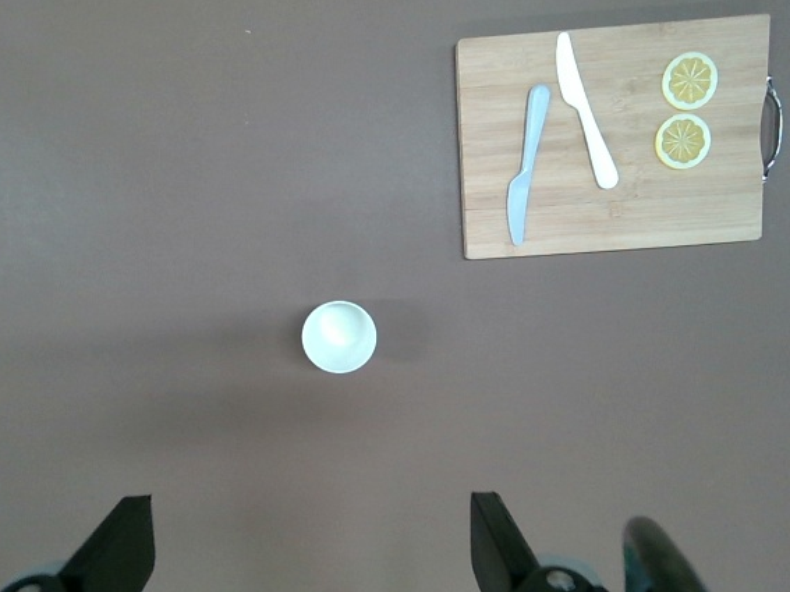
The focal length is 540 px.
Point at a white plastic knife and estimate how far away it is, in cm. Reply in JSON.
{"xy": [564, 63], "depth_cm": 58.0}
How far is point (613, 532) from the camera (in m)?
0.658
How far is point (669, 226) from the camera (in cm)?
60.0
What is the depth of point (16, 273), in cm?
63.8
